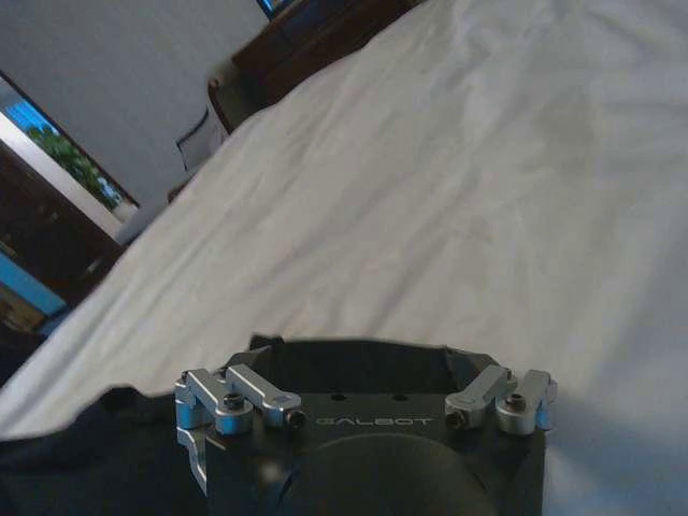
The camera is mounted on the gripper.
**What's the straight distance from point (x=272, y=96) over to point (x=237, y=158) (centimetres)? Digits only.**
196.1

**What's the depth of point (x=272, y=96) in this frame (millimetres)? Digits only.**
2929

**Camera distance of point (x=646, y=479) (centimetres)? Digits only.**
14.5

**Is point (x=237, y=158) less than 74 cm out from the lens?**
Nope

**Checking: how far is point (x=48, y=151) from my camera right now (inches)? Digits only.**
183.8

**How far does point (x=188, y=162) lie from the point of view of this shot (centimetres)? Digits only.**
376.3

